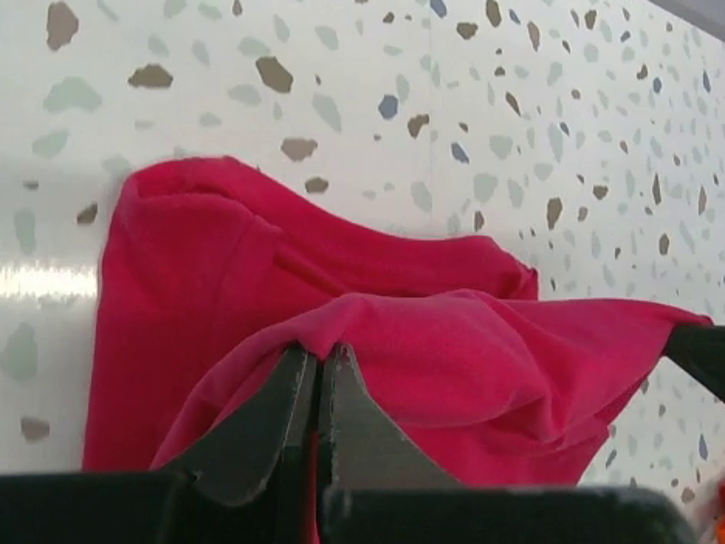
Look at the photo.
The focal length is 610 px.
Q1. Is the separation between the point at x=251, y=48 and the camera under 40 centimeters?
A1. yes

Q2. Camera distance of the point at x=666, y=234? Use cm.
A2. 49.5 centimeters

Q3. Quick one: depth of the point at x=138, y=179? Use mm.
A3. 249 millimeters

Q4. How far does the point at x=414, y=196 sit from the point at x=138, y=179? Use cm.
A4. 15.4 centimeters

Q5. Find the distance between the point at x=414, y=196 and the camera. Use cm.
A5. 34.3 centimeters

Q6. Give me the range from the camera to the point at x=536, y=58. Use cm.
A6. 41.3 centimeters

